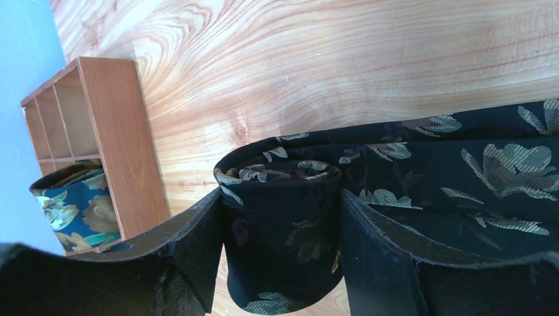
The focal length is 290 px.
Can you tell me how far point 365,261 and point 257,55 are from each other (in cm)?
14.6

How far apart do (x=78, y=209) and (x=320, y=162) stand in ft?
0.790

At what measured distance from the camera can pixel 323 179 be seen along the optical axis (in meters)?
0.120

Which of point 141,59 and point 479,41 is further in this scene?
point 141,59

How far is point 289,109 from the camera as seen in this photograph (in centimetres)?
18.2

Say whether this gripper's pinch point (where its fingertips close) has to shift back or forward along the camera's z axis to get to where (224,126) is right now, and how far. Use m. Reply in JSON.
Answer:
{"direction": "forward", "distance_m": 0.074}

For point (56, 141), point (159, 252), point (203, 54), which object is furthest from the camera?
point (56, 141)

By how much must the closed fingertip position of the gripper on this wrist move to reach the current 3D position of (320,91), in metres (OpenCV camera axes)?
(0.022, -0.058, 0.017)

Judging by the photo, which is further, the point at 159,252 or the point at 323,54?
the point at 323,54

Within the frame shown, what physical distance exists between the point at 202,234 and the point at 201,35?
0.172 metres

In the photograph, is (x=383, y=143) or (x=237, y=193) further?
(x=383, y=143)

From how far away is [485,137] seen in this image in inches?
4.56

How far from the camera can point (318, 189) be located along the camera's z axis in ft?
0.382

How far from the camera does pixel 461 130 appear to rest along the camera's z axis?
0.395ft

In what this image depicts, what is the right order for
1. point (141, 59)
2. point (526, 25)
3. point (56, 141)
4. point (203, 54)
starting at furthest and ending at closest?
1. point (56, 141)
2. point (141, 59)
3. point (203, 54)
4. point (526, 25)

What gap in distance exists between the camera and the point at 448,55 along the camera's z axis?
0.124 m

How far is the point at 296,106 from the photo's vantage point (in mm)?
179

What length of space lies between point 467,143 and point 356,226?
2.34 inches

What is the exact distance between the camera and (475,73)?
120 millimetres

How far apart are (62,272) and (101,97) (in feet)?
0.882

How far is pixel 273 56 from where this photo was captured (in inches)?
7.13

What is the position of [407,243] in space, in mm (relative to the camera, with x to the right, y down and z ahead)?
(35, 24, 80)

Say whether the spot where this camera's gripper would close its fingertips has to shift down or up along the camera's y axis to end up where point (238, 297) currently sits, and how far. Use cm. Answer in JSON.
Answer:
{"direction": "down", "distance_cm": 4.5}

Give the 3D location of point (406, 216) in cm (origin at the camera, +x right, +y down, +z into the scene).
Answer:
(6.0, 2.7, 13.9)

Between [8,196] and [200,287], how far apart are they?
0.459m

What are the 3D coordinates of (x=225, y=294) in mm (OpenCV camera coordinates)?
(-58, 131, 277)

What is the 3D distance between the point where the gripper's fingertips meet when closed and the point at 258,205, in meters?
0.036
